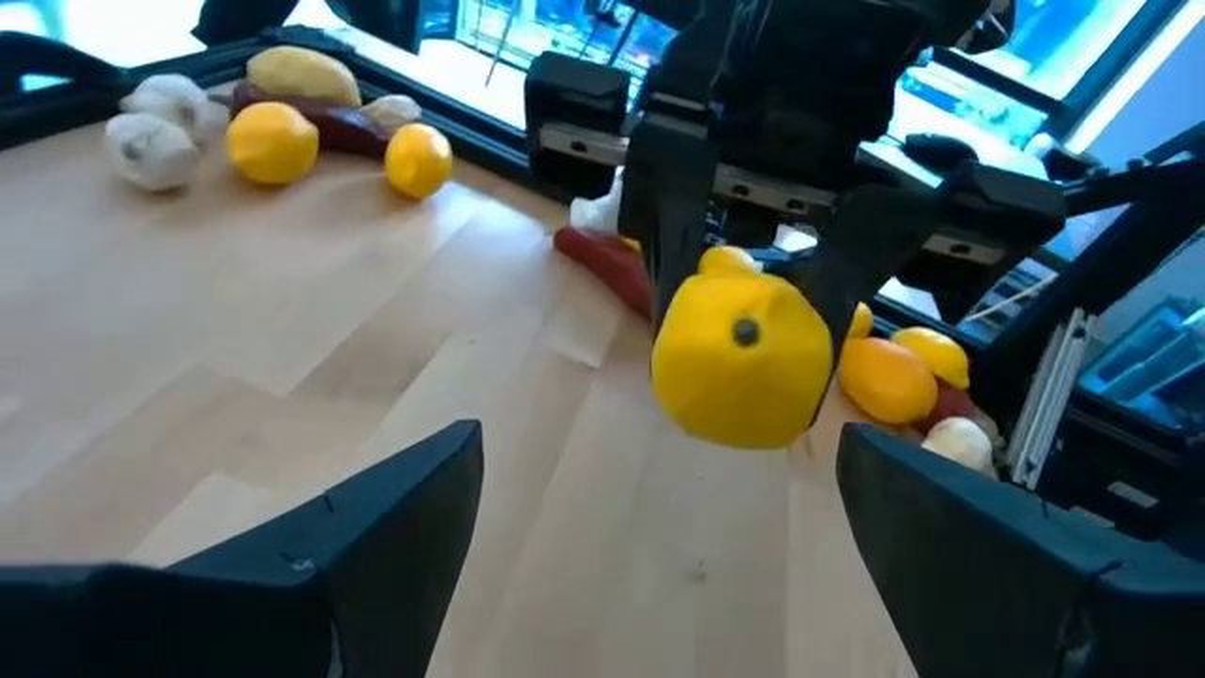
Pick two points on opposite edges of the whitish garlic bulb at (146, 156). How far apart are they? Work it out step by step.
True size ≈ 4.1 cm
Opposite edges: (133, 181), (165, 122)
Size in pixels = √((165 - 133)² + (181 - 122)²) = 67 px
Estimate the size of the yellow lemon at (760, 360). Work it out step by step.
True size ≈ 4.6 cm
Opposite edges: (652, 360), (831, 360)
Size in pixels = 831 - 652 = 179 px
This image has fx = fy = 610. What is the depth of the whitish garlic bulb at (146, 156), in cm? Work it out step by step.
Depth = focal length × true size / size in pixels = 610 × 4.1 / 67 = 37.3 cm
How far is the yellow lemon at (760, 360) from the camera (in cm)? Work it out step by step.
Depth = focal length × true size / size in pixels = 610 × 4.6 / 179 = 15.7 cm
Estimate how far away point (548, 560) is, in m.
0.295
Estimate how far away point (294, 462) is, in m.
0.287
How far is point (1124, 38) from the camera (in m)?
2.741
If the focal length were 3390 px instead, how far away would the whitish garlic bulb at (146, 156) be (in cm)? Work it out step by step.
Depth = focal length × true size / size in pixels = 3390 × 4.1 / 67 = 207.4 cm
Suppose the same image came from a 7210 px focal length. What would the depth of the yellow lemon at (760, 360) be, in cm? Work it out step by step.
Depth = focal length × true size / size in pixels = 7210 × 4.6 / 179 = 185.3 cm
